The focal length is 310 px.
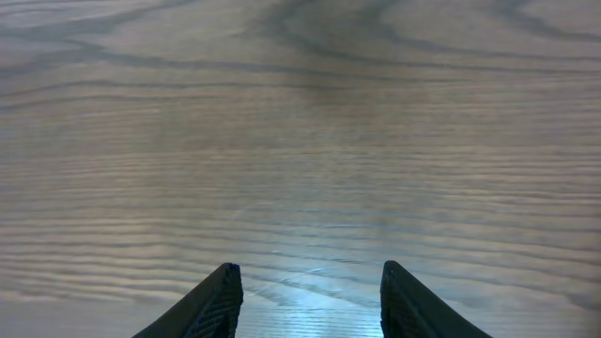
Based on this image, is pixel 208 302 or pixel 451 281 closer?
pixel 208 302

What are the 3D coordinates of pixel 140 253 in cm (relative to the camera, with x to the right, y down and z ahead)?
(-15.6, 8.0, 29.1)

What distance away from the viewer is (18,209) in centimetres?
30.8

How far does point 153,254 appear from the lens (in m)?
0.29

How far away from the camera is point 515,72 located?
0.25 metres

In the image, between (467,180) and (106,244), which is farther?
(106,244)

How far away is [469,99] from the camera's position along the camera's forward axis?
255 mm

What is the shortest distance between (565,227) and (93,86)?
1.457 ft

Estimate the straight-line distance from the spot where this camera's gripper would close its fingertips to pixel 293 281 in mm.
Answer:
190

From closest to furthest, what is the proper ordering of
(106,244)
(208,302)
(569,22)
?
(208,302) < (569,22) < (106,244)

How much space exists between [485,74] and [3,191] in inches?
18.75

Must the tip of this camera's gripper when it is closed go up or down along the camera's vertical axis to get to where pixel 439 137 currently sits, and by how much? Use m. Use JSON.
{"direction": "up", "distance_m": 0.061}

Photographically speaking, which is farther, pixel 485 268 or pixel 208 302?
pixel 485 268

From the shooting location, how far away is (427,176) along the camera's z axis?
0.26 metres

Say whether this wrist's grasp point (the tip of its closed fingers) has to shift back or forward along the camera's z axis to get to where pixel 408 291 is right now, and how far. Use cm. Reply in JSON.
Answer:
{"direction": "back", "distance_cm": 2.4}

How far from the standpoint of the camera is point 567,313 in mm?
245

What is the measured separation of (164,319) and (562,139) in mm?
309

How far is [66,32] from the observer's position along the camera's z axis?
30.3 cm

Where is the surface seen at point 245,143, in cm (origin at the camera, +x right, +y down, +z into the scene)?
(-5.2, -2.4, 27.9)

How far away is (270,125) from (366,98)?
3.47 inches

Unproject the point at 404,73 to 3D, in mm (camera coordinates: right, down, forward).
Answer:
(88, -83, 262)

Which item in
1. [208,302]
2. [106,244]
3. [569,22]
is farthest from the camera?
[106,244]

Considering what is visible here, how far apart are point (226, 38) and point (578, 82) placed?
0.989 feet

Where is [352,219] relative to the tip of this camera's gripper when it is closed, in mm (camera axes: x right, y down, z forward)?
(45, 10, 172)

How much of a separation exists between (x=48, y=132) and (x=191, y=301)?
1.113 feet

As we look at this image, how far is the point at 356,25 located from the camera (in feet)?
0.88

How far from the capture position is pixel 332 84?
270 millimetres
